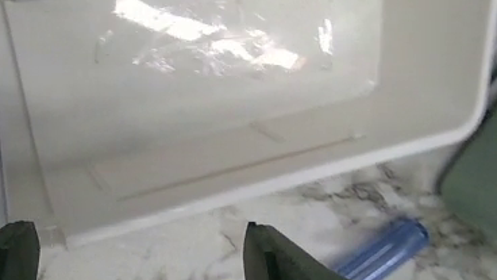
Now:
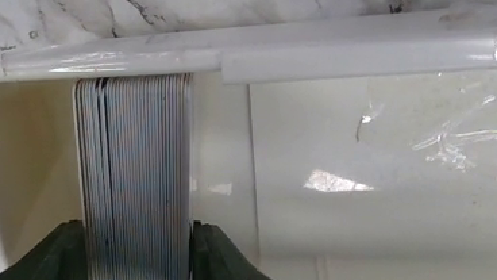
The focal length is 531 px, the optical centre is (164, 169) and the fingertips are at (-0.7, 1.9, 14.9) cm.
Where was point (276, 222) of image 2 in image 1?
[49, 137]
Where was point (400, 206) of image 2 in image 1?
[135, 106]
